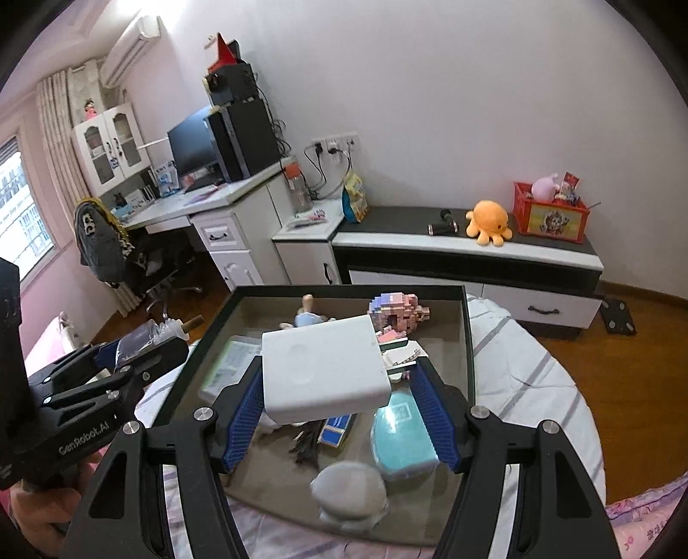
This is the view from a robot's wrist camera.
Looking at the spot at pixel [418, 149] and the spot at pixel [307, 303], the one further back is the spot at pixel [418, 149].
Of the spot at pixel [427, 400] and the spot at pixel [241, 175], the one farther from the camera is the spot at pixel [241, 175].
Given the spot at pixel [450, 369] and the spot at pixel [238, 437], the farther one from the lens is the spot at pixel [450, 369].
The z-distance from the camera to the spot at pixel [268, 115] is 108.4 centimeters.
